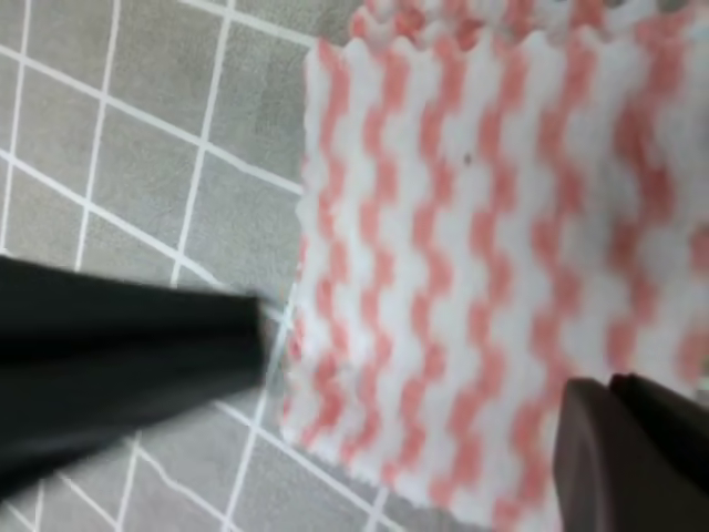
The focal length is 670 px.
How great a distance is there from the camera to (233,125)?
0.20 meters

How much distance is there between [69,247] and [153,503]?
0.327 ft

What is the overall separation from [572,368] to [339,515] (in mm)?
88

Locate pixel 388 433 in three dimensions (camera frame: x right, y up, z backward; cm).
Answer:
(1.3, -4.1, -18.8)

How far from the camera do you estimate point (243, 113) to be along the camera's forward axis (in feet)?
0.65

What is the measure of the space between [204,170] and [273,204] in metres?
0.03

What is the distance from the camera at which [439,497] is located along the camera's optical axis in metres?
0.18

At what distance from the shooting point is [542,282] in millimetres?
156

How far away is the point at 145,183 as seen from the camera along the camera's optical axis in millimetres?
225

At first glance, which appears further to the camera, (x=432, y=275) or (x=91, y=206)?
(x=91, y=206)

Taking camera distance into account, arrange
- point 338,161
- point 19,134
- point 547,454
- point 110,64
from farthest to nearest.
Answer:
point 19,134 → point 110,64 → point 338,161 → point 547,454

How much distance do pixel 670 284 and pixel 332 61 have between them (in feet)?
0.32

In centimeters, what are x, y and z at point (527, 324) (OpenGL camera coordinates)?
(4.4, -0.9, -15.9)

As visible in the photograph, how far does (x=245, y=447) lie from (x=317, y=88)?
0.12 metres

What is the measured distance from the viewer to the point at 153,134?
0.22 metres

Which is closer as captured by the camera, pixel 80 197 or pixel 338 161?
pixel 338 161

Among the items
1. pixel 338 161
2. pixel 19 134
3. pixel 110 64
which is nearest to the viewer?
pixel 338 161

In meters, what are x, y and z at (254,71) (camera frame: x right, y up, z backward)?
(-0.025, 0.061, -0.193)

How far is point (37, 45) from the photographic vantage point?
24.4 centimetres

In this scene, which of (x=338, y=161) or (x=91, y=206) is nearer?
(x=338, y=161)

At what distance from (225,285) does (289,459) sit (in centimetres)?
5.8

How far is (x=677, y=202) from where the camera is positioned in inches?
5.43

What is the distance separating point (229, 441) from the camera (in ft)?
0.73
